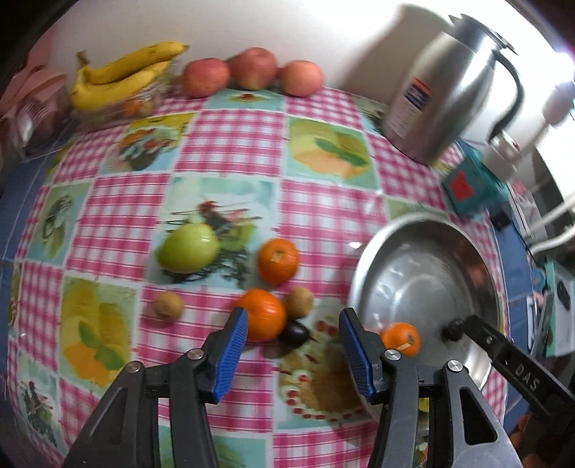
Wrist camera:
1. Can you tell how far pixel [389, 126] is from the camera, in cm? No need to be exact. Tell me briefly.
The z-distance from the camera to pixel [389, 126] is 28 cm.
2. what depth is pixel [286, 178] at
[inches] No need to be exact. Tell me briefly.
The estimated depth of pixel [286, 178] from the camera is 9 in.
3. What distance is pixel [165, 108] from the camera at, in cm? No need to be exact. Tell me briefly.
Along the camera's viewing axis, pixel [165, 108] is 25 cm out.
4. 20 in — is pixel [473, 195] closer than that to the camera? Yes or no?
yes
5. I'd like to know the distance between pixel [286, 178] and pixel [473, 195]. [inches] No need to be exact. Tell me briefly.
Measured in 3D, the distance from pixel [286, 178] to pixel [473, 195] is 10 in.
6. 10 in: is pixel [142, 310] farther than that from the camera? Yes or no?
no
